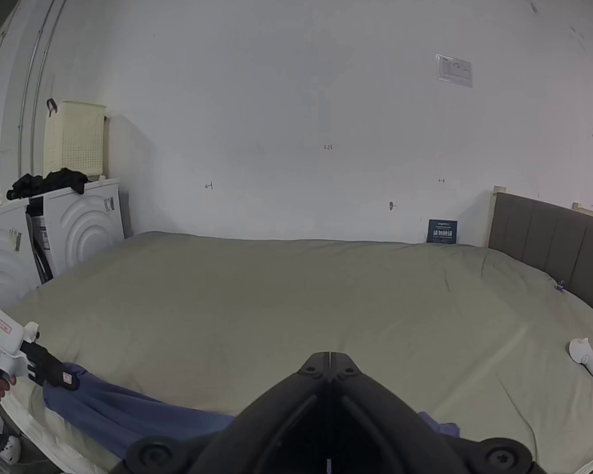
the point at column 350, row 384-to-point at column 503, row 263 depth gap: 74 cm.
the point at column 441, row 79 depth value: 101 cm.
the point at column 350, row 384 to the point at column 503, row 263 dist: 114 cm.
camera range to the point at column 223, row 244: 115 cm.
